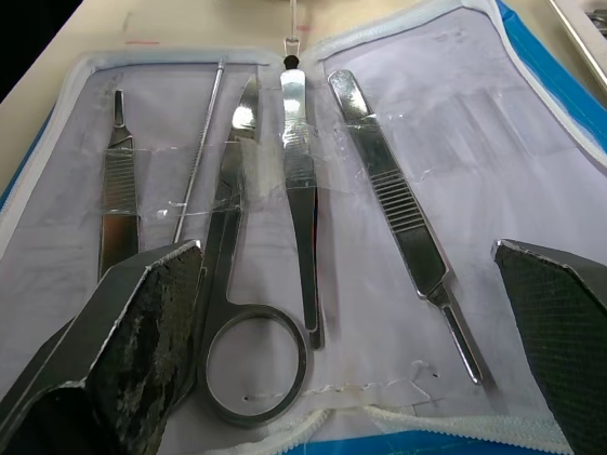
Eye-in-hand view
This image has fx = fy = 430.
Question: Of point (456, 51) and point (572, 171), which one is farther from the camera?
Answer: point (456, 51)

Question: How far is point (417, 352) from me, looking through this camera in cm? Digits only.
Answer: 8.6

Question: Depth of point (233, 277) from the viewer in cm? Digits only.
Answer: 10.0

Question: In this picture, how far from the camera is point (87, 211) in cm? Digits only.
Answer: 11.5

